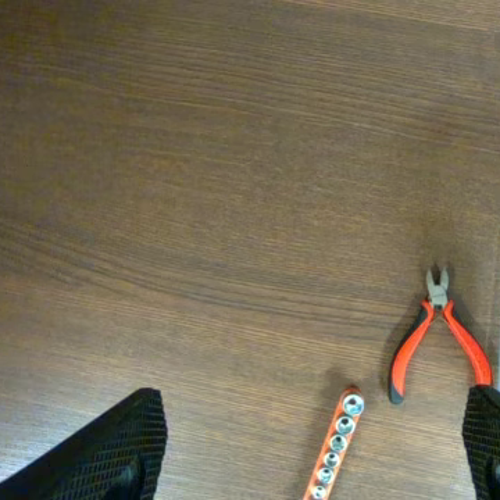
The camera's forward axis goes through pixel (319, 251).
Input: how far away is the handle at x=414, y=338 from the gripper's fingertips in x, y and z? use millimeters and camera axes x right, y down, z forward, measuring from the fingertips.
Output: (76, 34, 256)
